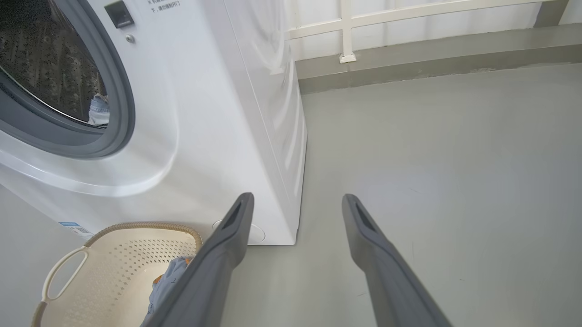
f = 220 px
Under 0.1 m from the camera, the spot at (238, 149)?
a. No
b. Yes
a. No
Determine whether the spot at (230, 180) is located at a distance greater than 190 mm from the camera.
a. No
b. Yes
b. Yes
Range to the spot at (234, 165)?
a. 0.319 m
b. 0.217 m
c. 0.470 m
a. 0.319 m
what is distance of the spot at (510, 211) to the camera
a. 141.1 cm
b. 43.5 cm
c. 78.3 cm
b. 43.5 cm
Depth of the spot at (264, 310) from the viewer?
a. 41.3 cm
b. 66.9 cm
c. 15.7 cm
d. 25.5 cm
a. 41.3 cm
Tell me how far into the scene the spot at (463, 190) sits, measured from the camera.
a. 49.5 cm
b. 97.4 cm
a. 49.5 cm
